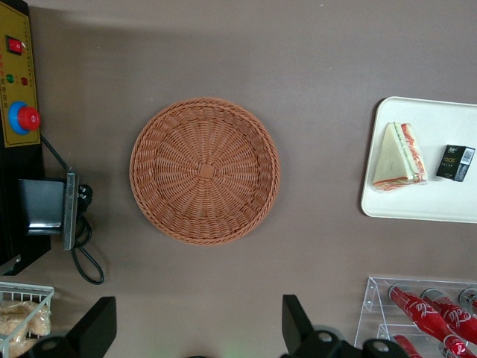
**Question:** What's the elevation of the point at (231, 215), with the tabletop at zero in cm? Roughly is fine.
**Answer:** 2 centimetres.

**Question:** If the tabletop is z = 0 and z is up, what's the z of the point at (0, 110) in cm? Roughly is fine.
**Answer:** 11 centimetres.

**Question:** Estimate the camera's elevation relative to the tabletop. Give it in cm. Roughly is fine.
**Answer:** 62 centimetres.

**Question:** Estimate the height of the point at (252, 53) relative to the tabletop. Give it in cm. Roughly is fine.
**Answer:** 0 centimetres.

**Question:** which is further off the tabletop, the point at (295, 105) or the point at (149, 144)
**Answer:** The point at (149, 144).

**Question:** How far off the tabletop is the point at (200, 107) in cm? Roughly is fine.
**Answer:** 5 centimetres.

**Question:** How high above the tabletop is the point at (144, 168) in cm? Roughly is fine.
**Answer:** 4 centimetres.

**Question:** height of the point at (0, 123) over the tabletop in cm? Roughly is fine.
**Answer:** 12 centimetres.

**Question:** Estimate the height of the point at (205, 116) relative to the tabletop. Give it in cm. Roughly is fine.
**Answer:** 2 centimetres.

